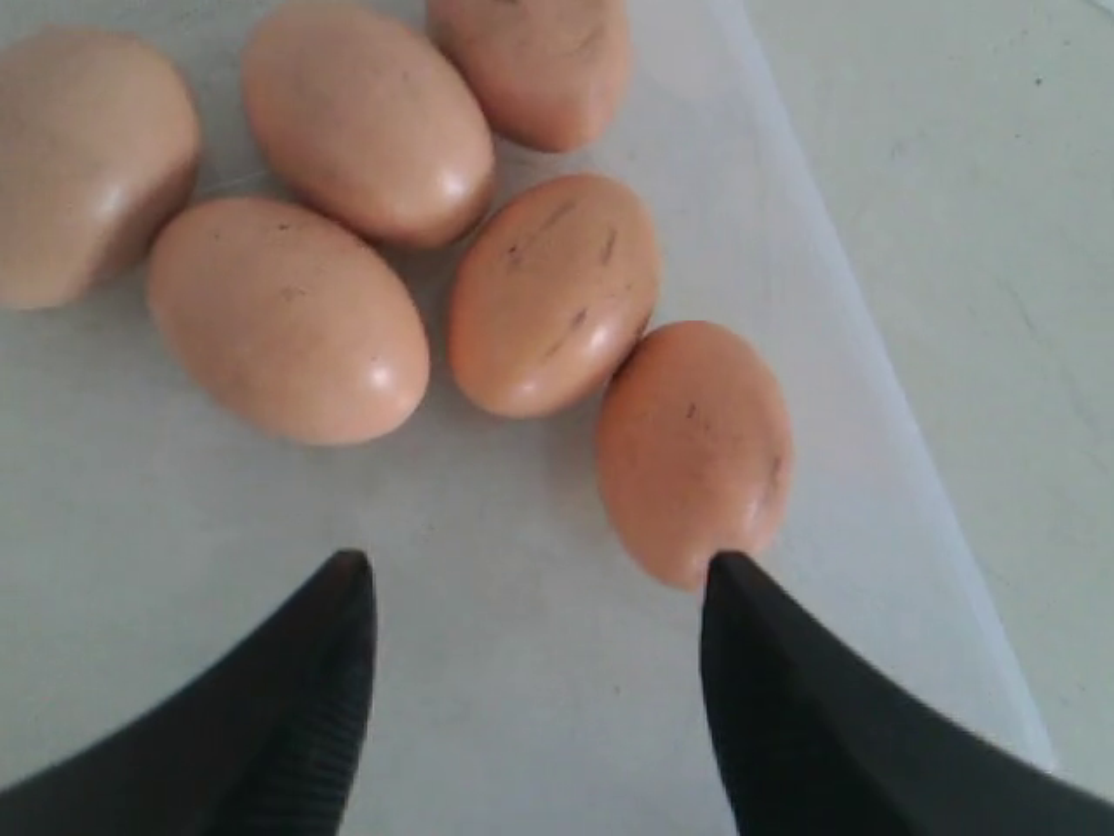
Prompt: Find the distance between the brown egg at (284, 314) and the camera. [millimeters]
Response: 154 millimeters

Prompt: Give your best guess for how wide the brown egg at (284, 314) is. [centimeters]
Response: 5.5 centimeters

